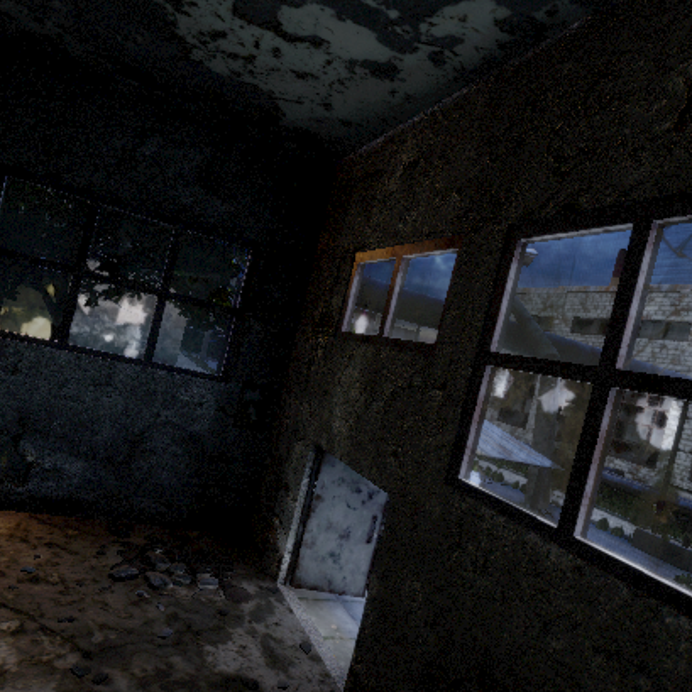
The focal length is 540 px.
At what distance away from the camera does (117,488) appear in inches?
339

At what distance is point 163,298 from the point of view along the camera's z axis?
8713mm

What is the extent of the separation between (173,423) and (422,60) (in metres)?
6.46

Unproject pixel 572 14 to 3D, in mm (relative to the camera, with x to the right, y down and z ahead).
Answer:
(1949, -2883, 4918)

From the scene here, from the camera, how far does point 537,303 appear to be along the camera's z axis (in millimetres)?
38132

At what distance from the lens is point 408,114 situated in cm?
740

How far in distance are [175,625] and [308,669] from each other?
1.64 metres

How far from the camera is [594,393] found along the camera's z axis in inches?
156

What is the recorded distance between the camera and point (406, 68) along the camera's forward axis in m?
6.30

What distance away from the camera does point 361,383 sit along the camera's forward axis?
706 centimetres

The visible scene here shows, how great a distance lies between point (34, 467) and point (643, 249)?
27.7 ft

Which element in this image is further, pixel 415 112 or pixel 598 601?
pixel 415 112

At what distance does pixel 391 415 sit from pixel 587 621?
3.02 meters

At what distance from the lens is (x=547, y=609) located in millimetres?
3839

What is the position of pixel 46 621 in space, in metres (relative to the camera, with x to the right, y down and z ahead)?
(-3.25, 2.98, 5.58)

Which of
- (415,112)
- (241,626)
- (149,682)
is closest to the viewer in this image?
(149,682)

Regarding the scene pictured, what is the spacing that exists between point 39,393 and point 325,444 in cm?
449

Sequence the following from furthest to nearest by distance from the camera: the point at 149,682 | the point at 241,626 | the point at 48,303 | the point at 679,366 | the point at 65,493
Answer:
1. the point at 679,366
2. the point at 48,303
3. the point at 65,493
4. the point at 241,626
5. the point at 149,682

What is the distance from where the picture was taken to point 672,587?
321 centimetres

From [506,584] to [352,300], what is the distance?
4785mm

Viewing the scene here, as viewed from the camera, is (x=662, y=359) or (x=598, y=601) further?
(x=662, y=359)

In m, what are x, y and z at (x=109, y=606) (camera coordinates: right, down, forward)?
(-2.83, 3.09, 6.19)
